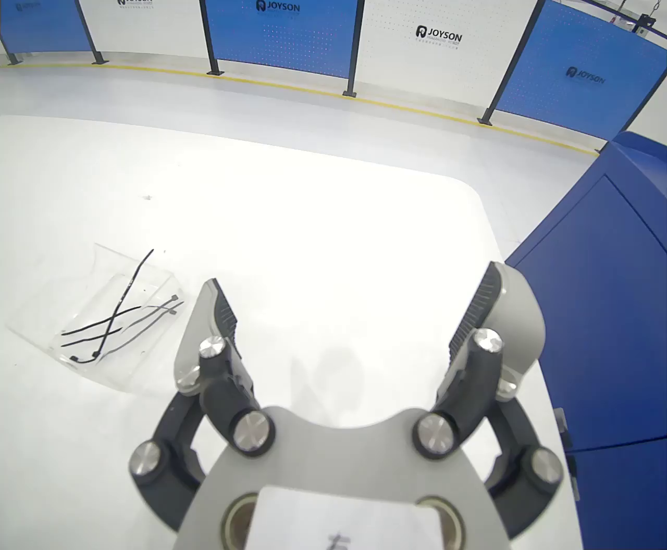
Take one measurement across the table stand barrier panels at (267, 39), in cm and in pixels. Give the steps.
True size ≈ 126.3 cm
Opposite edges: (211, 39), (352, 39)
Apparent size = 352 − 211 = 141 px
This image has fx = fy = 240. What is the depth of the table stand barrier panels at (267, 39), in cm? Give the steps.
Depth = focal length × true size / apparent size = 240 × 126.3 / 141 = 215.0 cm
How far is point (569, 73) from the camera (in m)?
1.826
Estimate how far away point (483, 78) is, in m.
1.942
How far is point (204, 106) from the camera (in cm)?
186.7
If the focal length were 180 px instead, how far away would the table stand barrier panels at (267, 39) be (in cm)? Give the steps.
Depth = focal length × true size / apparent size = 180 × 126.3 / 141 = 161.2 cm
